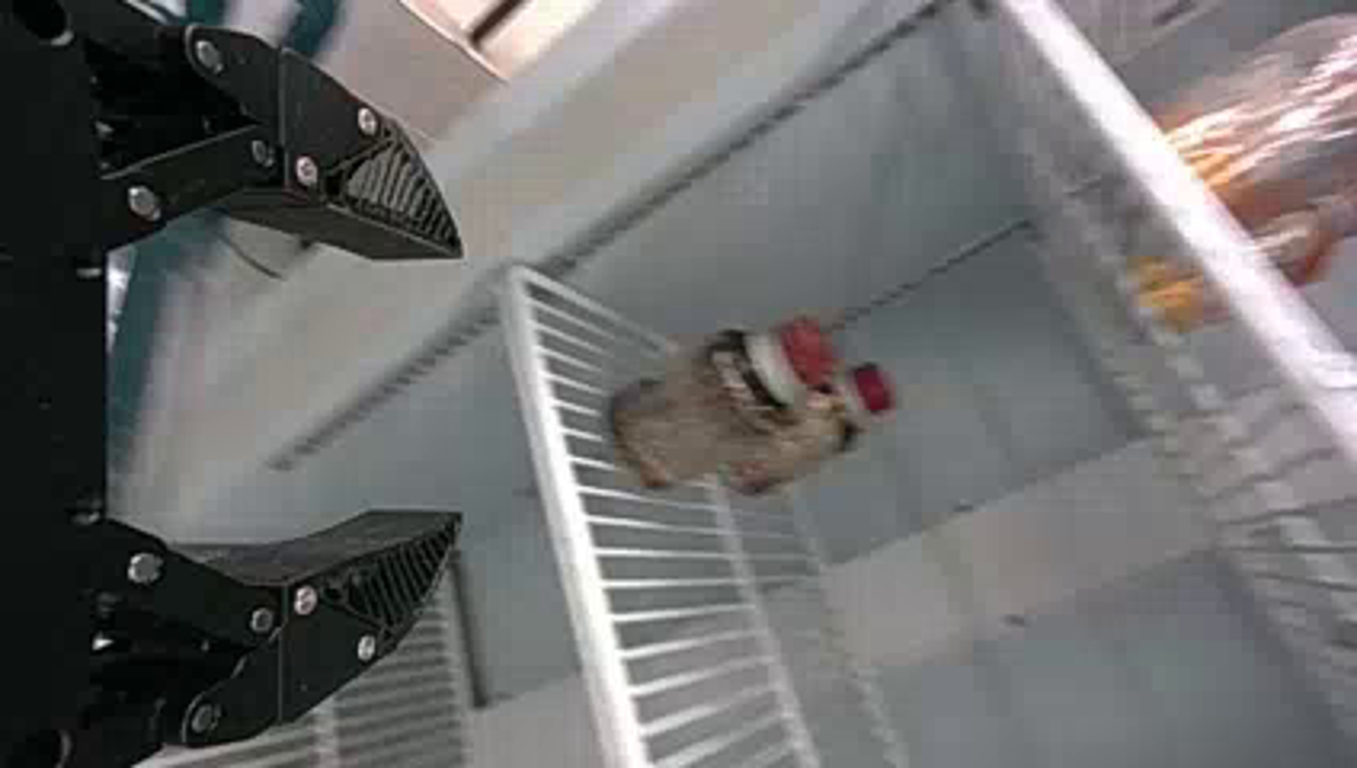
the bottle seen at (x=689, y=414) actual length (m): 0.13
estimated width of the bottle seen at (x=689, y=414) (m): 0.05
